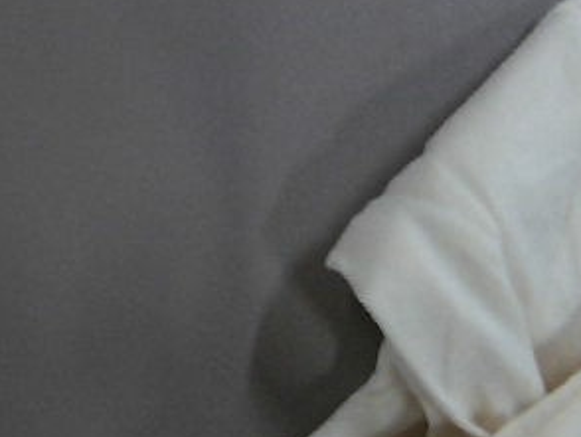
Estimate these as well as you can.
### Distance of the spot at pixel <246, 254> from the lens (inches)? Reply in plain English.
The spot at pixel <246, 254> appears at a camera distance of 6.4in.

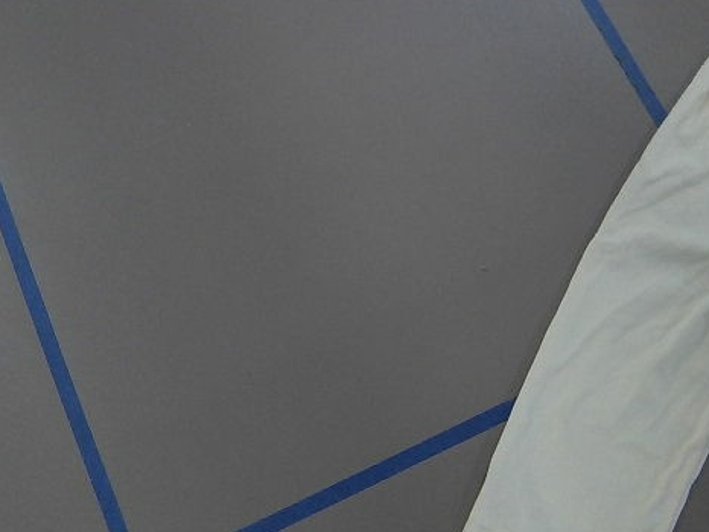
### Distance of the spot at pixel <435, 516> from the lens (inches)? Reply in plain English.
The spot at pixel <435, 516> appears at a camera distance of 15.8in.

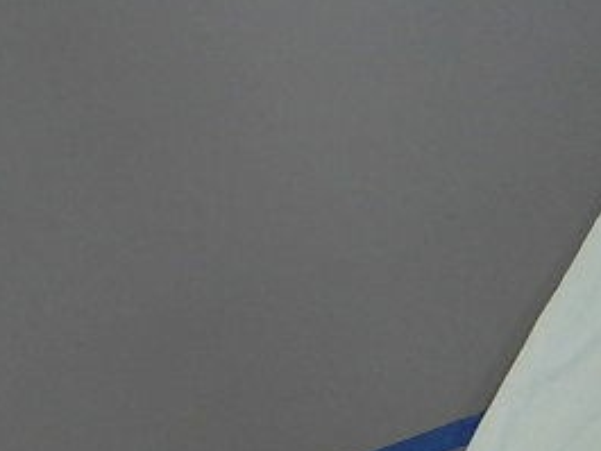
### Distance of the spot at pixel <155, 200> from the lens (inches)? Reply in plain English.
The spot at pixel <155, 200> appears at a camera distance of 16.4in.

